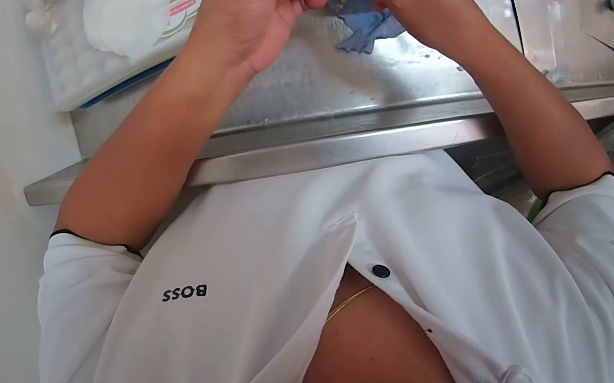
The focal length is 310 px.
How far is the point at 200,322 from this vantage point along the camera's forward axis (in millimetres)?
157

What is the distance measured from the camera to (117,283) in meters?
0.19

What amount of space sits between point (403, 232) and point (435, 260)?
0.095 feet

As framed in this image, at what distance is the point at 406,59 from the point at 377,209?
0.918ft

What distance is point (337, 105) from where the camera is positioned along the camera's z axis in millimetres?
410

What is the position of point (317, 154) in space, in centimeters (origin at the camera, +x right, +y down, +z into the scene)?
(1.0, -3.4, 27.7)

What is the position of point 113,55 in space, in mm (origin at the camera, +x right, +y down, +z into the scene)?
(-238, -163, 294)

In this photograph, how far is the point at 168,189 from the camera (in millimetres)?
242

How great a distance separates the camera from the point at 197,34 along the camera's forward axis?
0.18 meters

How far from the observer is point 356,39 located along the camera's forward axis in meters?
0.37

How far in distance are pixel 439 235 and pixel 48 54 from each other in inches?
19.96

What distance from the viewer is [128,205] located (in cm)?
21.2

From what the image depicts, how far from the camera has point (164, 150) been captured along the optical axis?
0.688 feet

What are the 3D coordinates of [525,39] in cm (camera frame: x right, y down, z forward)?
(38.0, -23.4, 36.9)

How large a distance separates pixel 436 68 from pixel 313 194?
0.999ft

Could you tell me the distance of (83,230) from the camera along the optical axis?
212 mm
